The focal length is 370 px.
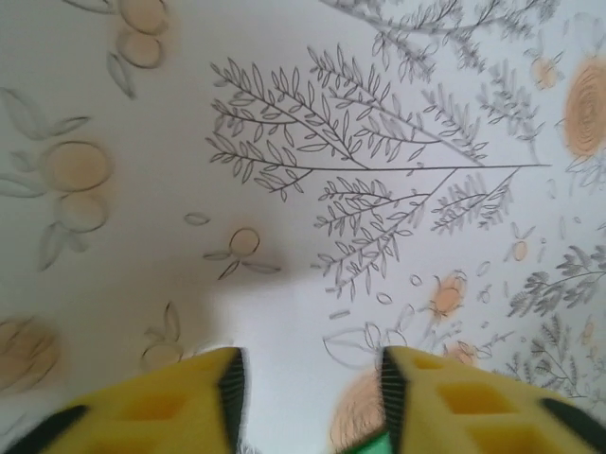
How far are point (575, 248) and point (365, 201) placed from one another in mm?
144

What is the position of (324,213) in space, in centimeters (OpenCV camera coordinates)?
(0.5, -0.4, 11.2)

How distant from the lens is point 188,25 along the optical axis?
3.36 inches

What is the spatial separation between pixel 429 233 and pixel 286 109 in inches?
2.79

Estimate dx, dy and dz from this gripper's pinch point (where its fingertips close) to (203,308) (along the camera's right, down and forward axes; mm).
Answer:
(-30, -12, 5)

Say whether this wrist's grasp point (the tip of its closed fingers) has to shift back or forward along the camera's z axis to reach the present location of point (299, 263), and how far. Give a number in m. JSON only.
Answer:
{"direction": "forward", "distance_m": 0.018}

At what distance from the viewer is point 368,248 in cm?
12.3

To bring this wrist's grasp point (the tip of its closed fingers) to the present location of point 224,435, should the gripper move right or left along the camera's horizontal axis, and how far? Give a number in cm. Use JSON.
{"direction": "left", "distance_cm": 1.8}

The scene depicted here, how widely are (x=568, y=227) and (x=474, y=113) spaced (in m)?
0.095

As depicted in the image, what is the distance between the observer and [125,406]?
2.55 inches

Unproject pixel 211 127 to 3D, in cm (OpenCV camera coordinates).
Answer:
(-2.4, -2.5, 9.2)

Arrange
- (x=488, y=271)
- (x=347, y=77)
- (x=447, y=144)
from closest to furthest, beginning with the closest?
(x=347, y=77), (x=447, y=144), (x=488, y=271)

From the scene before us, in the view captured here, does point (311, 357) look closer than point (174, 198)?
No

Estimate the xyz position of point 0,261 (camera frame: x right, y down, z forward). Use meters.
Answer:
(-0.064, 0.007, 0.076)

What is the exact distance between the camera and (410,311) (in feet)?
0.455

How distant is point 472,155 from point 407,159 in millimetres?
34

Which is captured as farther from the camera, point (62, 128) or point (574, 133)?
point (574, 133)

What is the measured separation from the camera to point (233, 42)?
0.091 m

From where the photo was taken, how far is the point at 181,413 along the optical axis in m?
0.060

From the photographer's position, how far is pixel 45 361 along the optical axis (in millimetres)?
83

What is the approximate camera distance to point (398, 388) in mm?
77

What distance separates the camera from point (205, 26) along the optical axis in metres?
0.087

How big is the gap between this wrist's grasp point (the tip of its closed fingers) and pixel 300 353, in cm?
2.4

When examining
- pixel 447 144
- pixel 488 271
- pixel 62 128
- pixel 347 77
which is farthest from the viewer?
pixel 488 271

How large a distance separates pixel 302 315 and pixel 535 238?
12.5cm

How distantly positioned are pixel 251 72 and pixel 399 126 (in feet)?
0.171

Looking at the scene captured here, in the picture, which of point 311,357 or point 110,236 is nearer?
point 110,236
